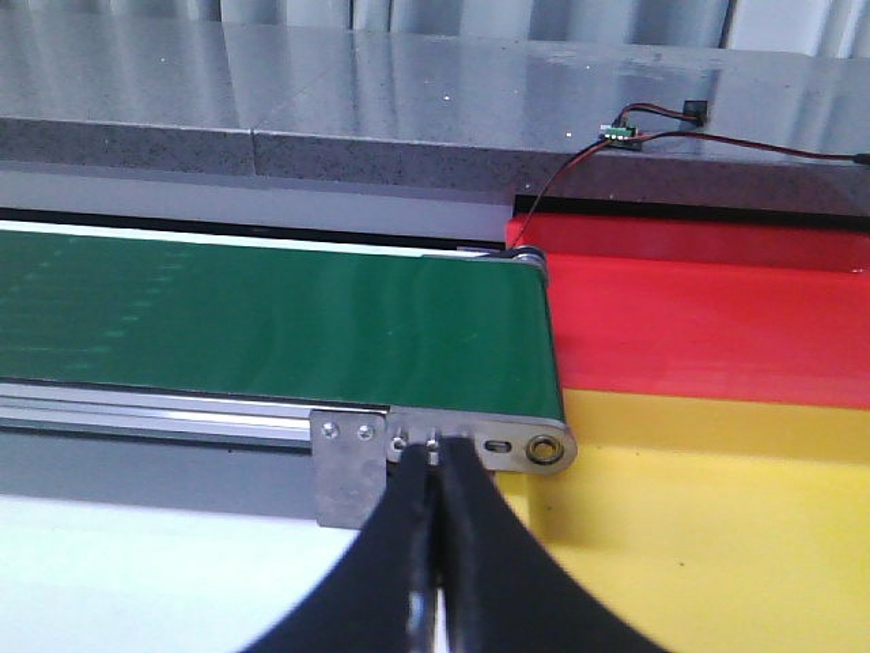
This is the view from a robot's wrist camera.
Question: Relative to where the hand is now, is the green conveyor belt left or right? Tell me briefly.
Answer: Left!

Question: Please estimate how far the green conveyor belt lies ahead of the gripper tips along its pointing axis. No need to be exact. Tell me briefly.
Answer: Roughly 22 cm.

